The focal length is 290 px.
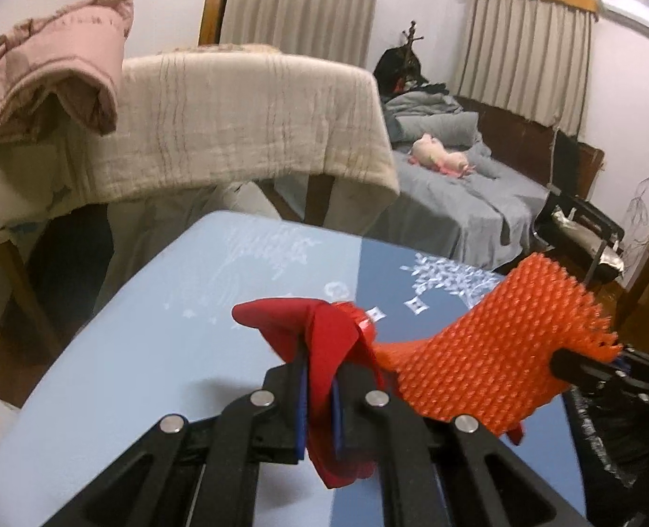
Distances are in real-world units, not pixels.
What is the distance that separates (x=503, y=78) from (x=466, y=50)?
0.583 meters

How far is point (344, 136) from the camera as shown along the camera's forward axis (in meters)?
0.624

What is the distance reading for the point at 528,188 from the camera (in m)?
1.602

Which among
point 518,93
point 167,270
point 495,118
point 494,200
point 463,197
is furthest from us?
point 495,118

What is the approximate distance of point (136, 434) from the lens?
167mm

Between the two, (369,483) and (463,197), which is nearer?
(369,483)

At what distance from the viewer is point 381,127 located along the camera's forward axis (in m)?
0.614

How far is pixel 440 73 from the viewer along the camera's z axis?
8.838ft

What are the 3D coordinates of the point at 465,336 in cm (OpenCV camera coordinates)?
(9.9, 5.0, 18.1)

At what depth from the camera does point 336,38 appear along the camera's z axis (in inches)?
84.72

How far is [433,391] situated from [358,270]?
0.792 feet

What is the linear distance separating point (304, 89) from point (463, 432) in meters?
0.621

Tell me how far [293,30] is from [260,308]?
2.753 meters

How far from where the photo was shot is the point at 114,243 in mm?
1234

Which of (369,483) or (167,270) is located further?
(167,270)

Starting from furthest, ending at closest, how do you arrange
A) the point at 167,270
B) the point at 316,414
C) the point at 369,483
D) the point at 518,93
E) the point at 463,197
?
the point at 518,93 > the point at 463,197 > the point at 167,270 > the point at 369,483 > the point at 316,414

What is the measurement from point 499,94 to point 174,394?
3273 mm

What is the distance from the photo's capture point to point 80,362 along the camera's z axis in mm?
202

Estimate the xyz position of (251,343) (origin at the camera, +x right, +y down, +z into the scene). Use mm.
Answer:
(-72, 79, 273)

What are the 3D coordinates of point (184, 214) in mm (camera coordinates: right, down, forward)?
(-800, -286, 1525)

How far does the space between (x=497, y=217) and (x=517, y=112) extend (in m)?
2.064

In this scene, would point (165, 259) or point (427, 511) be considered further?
point (165, 259)

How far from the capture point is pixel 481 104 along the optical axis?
2.391 metres
